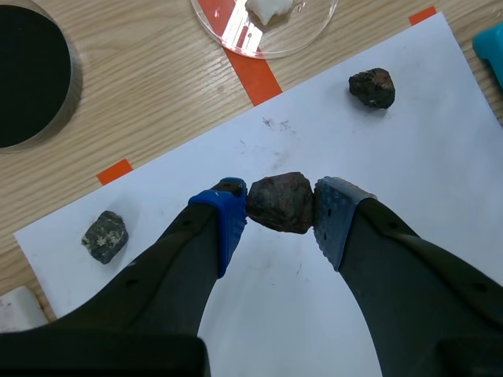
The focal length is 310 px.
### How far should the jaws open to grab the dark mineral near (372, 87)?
about 0.9 inches

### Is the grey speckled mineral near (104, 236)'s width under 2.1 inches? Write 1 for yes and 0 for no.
1

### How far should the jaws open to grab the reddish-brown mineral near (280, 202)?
about 1.2 inches

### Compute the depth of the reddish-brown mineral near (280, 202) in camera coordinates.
about 5.2 inches

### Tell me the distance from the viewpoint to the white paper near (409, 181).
about 7.6 inches

